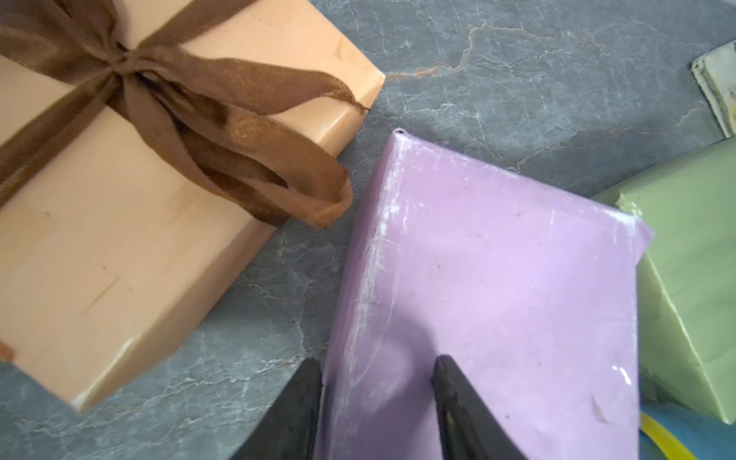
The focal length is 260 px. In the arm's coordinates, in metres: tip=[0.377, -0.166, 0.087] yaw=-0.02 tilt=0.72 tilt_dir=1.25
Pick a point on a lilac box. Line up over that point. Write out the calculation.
Lilac box: at (492, 265)
Spot straight below the gripper: (371, 372)
Gap right in the image ≈ 0.043 m
Gap up in the image ≈ 0.036 m
Image right, in the arm's axes = (cos(yaw), sin(yaw)) = (cos(-0.02), sin(-0.02)) = (1.000, -0.020)
Image up, in the arm's axes = (-sin(yaw), cos(yaw)) = (0.020, 1.000)
Move = gap right × image right + gap up × image up = 0.043 × (1.000, -0.020) + 0.036 × (0.020, 1.000) = (0.044, 0.035) m
New position = tip + move = (0.377, -0.166) + (0.044, 0.035) = (0.421, -0.131) m
Distance to move = √(0.044² + 0.035²) = 0.056 m
Lined up before moving (within 0.02 m)? 0.056 ≥ 0.02, so no
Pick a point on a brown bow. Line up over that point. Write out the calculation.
Brown bow: at (195, 104)
Spot straight below the gripper: (371, 372)
Gap right in the image ≈ -0.069 m
Gap up in the image ≈ 0.093 m
Image right, in the arm's axes = (cos(yaw), sin(yaw)) = (cos(-0.02), sin(-0.02)) = (1.000, -0.020)
Image up, in the arm's axes = (-sin(yaw), cos(yaw)) = (0.020, 1.000)
Move = gap right × image right + gap up × image up = -0.069 × (1.000, -0.020) + 0.093 × (0.020, 1.000) = (-0.067, 0.094) m
New position = tip + move = (0.377, -0.166) + (-0.067, 0.094) = (0.310, -0.072) m
Distance to move = √((-0.067)² + 0.094²) = 0.115 m
Lined up before moving (within 0.02 m)? 0.115 ≥ 0.02, so no
